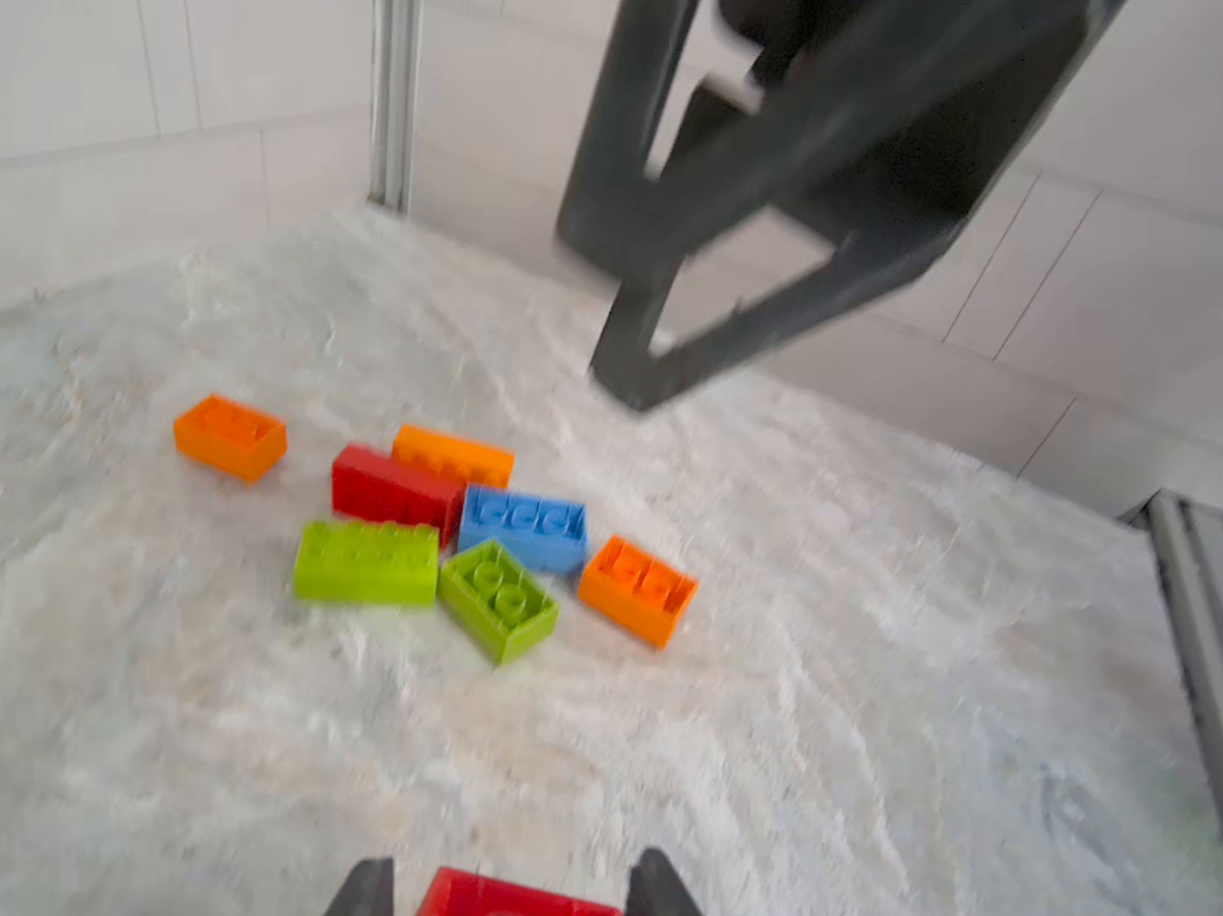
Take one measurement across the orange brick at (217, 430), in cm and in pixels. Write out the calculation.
Actual size ≈ 5.3 cm
Opposite edges: (182, 415), (279, 458)
Size in pixels = √((279 - 182)² + (458 - 415)²) = 106 px
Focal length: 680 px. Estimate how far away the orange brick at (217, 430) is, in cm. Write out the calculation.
Depth = focal length × actual size / size in pixels = 680 × 5.3 / 106 = 34.0 cm
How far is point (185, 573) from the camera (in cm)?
30.3
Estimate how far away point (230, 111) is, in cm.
55.8
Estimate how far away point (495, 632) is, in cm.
28.6
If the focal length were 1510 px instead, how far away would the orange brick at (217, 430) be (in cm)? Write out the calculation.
Depth = focal length × actual size / size in pixels = 1510 × 5.3 / 106 = 75.5 cm
